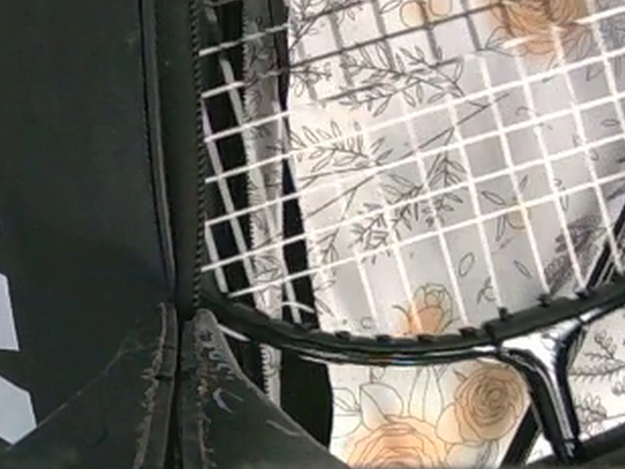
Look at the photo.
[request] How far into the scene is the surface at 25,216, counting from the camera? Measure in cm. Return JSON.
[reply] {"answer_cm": 19.7}
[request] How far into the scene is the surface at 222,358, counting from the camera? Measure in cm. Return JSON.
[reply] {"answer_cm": 11.6}
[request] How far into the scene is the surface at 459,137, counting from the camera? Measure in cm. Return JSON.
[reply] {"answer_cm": 27.3}
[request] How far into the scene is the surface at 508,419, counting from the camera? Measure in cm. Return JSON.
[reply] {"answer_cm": 28.6}
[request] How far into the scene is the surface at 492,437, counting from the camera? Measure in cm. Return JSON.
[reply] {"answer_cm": 28.4}
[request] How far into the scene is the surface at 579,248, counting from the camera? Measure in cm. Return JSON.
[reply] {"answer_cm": 29.3}
